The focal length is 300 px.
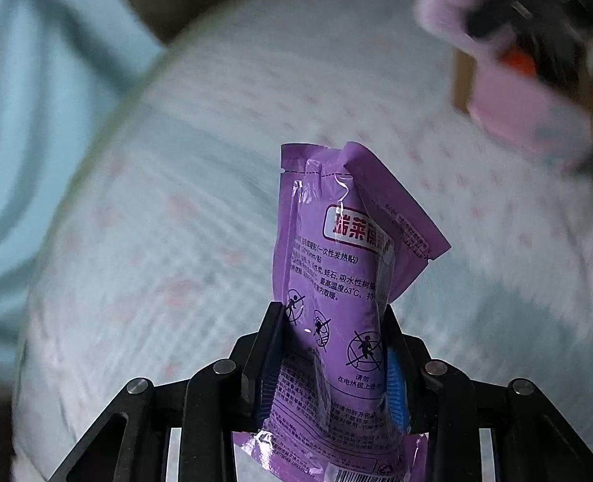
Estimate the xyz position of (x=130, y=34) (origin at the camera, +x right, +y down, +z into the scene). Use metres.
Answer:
(-0.439, -0.516, 0.522)

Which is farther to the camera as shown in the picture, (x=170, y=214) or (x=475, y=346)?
(x=170, y=214)

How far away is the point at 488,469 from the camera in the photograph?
0.191 metres

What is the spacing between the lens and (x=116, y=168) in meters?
0.467

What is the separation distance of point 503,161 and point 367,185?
289mm

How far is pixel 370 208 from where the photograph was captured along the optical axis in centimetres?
9.4

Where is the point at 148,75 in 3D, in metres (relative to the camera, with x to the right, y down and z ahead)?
(-0.342, -0.367, 0.530)

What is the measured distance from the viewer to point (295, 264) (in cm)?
10.6

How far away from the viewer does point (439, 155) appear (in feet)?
0.976

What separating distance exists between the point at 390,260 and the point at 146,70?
718 millimetres

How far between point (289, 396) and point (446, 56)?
44.9 cm

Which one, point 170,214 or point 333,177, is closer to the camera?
point 333,177

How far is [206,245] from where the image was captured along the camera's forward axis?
0.359 m

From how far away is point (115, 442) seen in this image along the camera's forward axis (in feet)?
0.176

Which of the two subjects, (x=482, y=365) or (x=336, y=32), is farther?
(x=336, y=32)

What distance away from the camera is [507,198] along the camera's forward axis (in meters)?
0.262

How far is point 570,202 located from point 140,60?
946 millimetres

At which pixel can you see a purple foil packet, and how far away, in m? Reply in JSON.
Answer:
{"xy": [345, 279], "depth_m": 0.092}
